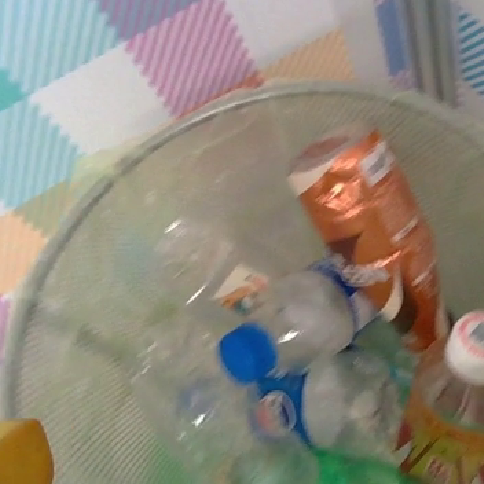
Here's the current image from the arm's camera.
<question>Which of the orange wrapper located at (369,220) or the blue-capped bottle located at (286,352) would a right-to-left scan of the image pass over first?</question>
<answer>the orange wrapper</answer>
<question>Which is horizontally closer to the left edge of the image, the orange wrapper located at (369,220) or the white-capped bottle located at (466,393)?</question>
<answer>the orange wrapper</answer>
<question>If the picture were rotated 270 degrees clockwise, would the blue-capped bottle located at (286,352) appear below or above the white-capped bottle located at (466,393)?</question>
<answer>below</answer>
